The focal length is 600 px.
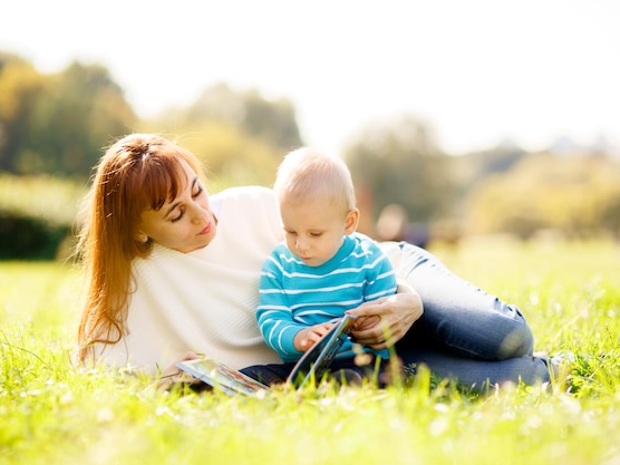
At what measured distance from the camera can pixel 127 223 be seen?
303cm

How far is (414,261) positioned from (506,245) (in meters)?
23.6

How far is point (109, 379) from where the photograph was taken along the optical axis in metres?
2.43

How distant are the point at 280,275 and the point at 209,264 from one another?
17.9 inches

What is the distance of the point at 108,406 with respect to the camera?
2.08 m

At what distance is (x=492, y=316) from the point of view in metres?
2.90

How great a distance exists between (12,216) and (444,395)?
15854mm

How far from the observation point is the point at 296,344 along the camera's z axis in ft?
8.80

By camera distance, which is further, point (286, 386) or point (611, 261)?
point (611, 261)

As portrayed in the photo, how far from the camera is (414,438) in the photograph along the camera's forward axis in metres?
1.73

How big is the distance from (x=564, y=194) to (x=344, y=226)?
32838mm

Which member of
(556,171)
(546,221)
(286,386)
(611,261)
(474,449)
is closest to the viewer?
(474,449)

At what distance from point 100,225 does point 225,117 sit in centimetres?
3747

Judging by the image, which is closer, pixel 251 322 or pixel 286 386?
pixel 286 386

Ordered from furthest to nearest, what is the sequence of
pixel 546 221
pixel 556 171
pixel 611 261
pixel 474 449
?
pixel 556 171 > pixel 546 221 > pixel 611 261 > pixel 474 449

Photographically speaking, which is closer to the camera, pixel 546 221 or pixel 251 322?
pixel 251 322

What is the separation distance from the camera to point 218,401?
2376mm

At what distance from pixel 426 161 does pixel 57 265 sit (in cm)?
3160

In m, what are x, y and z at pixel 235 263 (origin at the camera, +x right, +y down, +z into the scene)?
(-0.41, 0.17, 3.35)

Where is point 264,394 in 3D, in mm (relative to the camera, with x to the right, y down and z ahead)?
(-176, 631, 2333)

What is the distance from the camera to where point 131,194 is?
9.69ft

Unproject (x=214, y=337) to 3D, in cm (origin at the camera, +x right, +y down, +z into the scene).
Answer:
(-50, 55, 315)

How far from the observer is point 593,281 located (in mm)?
5329
